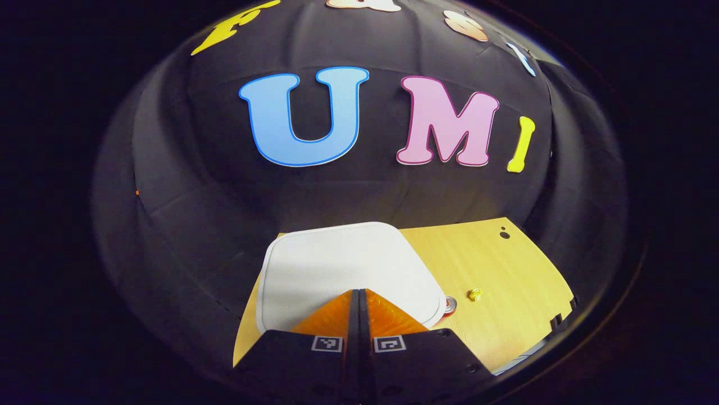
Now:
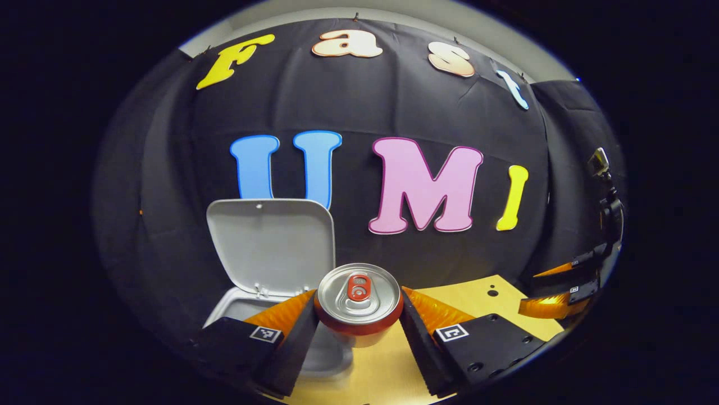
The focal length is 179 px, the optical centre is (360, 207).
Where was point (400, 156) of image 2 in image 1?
[428, 92]
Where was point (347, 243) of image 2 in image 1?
[374, 176]
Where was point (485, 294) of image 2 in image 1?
[498, 235]
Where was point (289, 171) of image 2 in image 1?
[311, 106]
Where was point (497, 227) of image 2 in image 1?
[508, 168]
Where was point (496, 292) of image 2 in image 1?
[508, 235]
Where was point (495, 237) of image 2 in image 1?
[505, 178]
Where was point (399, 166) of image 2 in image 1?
[426, 101]
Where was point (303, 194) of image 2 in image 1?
[328, 127]
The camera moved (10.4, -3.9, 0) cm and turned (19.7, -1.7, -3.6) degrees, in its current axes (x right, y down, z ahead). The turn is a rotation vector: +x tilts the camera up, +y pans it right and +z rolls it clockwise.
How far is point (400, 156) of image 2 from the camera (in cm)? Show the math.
Match in image 1: (428, 92)
Lens distortion: too large to triangulate
Depth by eye ≈ 47.0 cm
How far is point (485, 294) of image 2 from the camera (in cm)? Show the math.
Match in image 1: (498, 235)
Lens distortion: too large to triangulate
Depth by eye ≈ 55.3 cm
